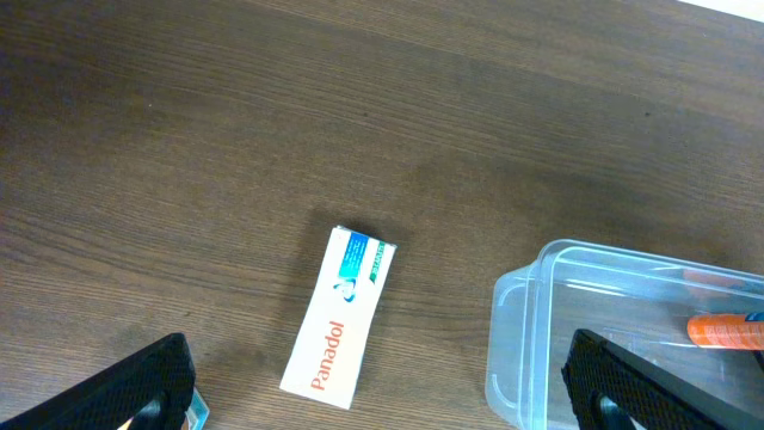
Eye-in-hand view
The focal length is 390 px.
Prompt: Seen from the wrist camera, if the orange bottle at pixel (733,332) were carried over to a box held by the gripper, which way would the orange bottle at pixel (733,332) move, right or left? Format: JSON
Response: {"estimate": "left"}

Prompt: Suppose two copies of the container at pixel (622,293) slid sideways at the same speed in opposite directions. Which way, left or right, is the one that exits the photo first going? Format: JSON
Response: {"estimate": "right"}

